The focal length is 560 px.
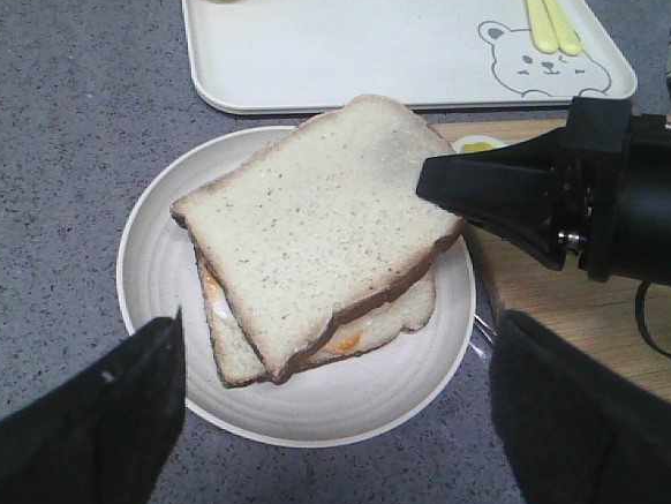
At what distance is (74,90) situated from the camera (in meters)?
0.377

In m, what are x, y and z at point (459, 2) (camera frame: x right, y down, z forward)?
(0.114, -0.230, 0.511)

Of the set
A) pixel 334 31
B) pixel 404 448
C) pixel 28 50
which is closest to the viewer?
pixel 404 448

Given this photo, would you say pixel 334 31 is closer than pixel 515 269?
No

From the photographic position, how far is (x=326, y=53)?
0.443 m

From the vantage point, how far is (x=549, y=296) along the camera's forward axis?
1.140 ft

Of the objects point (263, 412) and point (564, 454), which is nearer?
point (564, 454)

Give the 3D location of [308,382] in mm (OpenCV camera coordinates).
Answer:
(-14, 69, 305)

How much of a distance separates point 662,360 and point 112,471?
0.343m

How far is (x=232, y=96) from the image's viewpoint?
1.306 feet

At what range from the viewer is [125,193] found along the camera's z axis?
34.5 centimetres

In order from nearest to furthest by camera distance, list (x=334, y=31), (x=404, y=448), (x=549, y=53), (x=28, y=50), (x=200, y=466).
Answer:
(x=200, y=466)
(x=404, y=448)
(x=28, y=50)
(x=334, y=31)
(x=549, y=53)

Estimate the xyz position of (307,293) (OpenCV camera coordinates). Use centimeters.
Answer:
(-1.4, 2.0, 27.7)

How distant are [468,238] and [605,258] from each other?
0.465 feet

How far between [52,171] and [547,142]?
281mm

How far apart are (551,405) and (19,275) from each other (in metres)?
0.298

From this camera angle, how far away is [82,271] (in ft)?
1.034

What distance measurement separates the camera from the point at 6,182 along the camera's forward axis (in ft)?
1.092

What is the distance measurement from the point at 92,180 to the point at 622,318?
0.333 metres

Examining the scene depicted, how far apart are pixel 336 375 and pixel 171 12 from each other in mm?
310

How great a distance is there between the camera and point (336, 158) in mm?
307

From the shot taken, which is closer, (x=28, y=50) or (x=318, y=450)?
(x=318, y=450)

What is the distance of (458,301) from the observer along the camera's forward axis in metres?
0.327
